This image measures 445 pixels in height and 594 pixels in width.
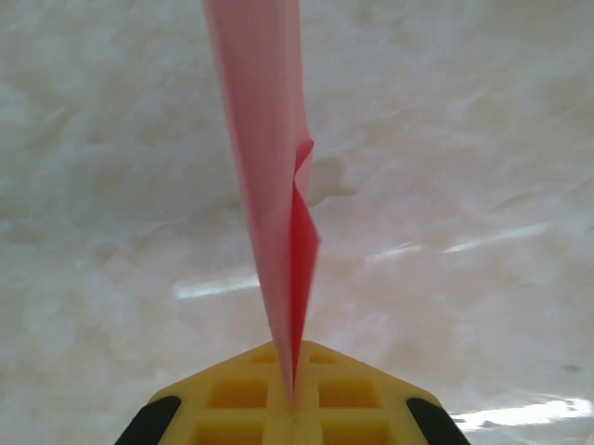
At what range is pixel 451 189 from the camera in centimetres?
21.3

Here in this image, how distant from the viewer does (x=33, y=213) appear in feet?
0.819

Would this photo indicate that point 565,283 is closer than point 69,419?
Yes

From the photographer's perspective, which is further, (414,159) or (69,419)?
(69,419)

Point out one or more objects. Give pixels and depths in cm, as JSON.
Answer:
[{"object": "folded pink paper", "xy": [264, 158], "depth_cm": 22.4}]

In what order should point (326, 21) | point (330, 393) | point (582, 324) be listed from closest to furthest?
1. point (330, 393)
2. point (582, 324)
3. point (326, 21)

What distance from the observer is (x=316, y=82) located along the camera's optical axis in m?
0.227

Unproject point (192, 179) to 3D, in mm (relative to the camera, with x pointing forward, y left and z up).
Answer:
(235, 63, 30)

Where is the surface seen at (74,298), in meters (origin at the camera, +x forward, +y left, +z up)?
(0.242, 0.145, -0.049)

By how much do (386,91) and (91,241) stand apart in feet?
0.701

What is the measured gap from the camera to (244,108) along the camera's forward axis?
22.9 centimetres

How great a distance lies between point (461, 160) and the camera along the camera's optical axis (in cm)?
21.3

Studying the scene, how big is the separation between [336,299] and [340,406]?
14.7 cm

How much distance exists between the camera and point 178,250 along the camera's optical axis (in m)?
0.233

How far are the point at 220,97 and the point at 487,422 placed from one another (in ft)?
0.822

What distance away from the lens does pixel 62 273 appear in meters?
0.244

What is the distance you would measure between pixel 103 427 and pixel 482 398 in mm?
234

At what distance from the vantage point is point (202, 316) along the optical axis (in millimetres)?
229
